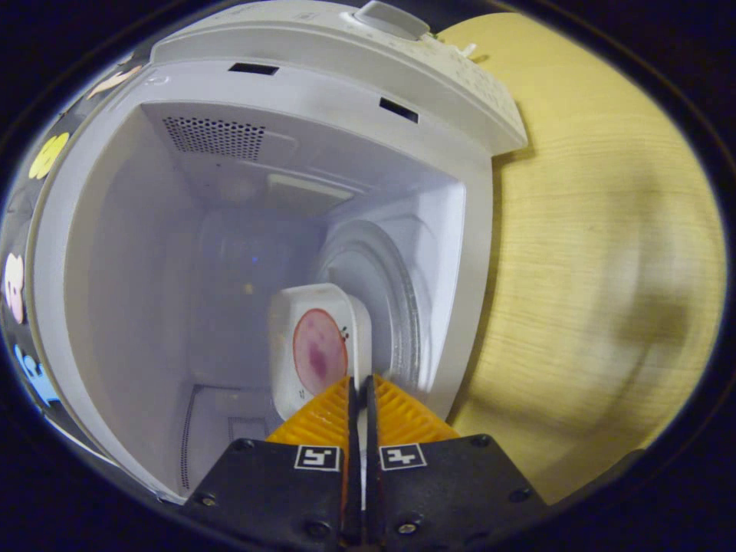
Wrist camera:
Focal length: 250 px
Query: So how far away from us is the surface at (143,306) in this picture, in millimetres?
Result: Roughly 135 mm.
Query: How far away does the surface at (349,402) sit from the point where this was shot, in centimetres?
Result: Roughly 10.8 cm.
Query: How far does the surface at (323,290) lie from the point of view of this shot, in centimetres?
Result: Roughly 17.2 cm.
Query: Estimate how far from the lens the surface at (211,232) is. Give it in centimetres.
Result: Roughly 27.5 cm.
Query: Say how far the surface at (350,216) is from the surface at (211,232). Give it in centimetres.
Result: Roughly 19.3 cm.
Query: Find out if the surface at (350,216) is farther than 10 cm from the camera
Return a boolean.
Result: True
